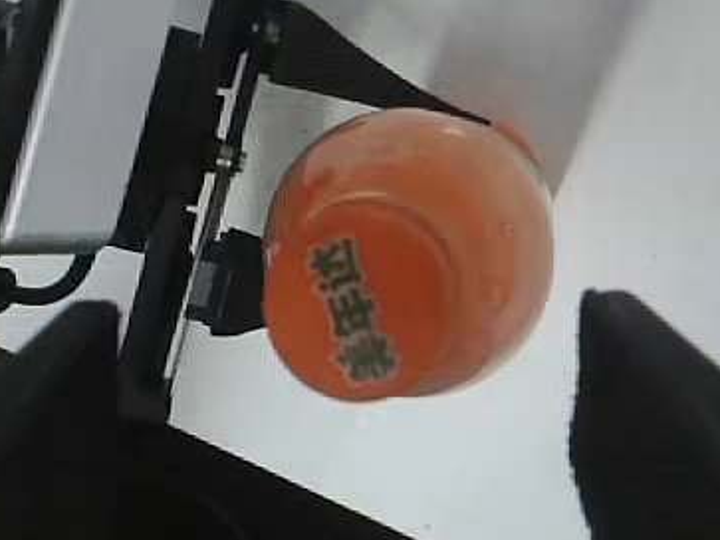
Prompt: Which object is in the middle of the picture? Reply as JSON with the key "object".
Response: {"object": "bottle"}

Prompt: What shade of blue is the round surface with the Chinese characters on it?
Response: It's orange, not blue

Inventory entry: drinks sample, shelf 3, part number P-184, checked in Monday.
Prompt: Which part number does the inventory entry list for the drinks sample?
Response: P-184

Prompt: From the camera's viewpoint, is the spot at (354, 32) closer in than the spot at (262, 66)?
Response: no

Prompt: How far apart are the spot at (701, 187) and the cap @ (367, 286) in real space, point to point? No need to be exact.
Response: Between the spot at (701, 187) and the cap @ (367, 286), the distance is 26cm.

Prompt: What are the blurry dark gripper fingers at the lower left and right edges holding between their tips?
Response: Nothing

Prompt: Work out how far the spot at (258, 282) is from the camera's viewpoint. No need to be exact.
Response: The range from the camera to the spot at (258, 282) is 29cm.

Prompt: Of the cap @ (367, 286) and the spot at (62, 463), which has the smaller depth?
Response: Weighing the cap @ (367, 286) against the spot at (62, 463) for camera distance, the nearer is the spot at (62, 463).

